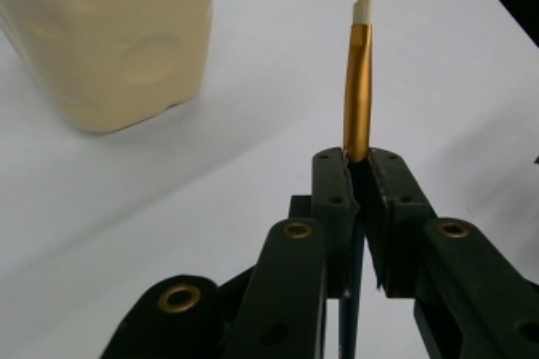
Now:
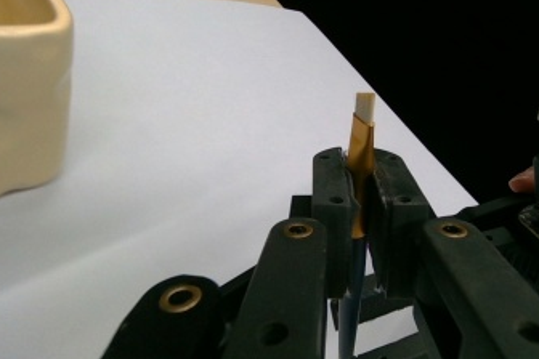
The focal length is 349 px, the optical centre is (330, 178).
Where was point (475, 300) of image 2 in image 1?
on the gripper
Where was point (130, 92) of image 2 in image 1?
[239, 0]
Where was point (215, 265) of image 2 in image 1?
hidden
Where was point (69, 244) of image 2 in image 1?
[219, 151]
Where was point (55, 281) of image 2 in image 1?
[215, 181]
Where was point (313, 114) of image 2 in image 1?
[413, 10]
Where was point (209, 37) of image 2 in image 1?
out of view
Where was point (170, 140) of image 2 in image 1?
[281, 49]
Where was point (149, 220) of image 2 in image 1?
[276, 129]
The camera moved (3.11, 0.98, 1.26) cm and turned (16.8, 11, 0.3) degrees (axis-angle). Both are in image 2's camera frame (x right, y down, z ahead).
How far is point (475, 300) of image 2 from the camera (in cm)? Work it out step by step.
Same point in image 1: it moves with the camera, so can't triangulate
Depth by eye ≈ 5.5 cm
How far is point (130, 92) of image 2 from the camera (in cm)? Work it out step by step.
Same point in image 1: (239, 0)
Lens distortion: small
With the camera's turn undone = (239, 0) rotated by (-16.8, -11, -0.3) degrees = (175, 108)
Shift in x = 175 - 130 = 45 px
Pixels from centre = 175 - 330 = -155 px
Depth = (focal length · move right - pixels from centre · move ahead) / shift = (349 · 3.11 - (-155) · 1.26) / 45 = (1085.39 - (-195.3)) / 45 = 1280.69 / 45 = 28.5 cm
